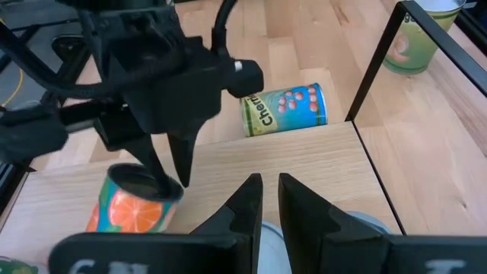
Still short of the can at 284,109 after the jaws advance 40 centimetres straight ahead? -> No
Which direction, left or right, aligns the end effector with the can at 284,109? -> right
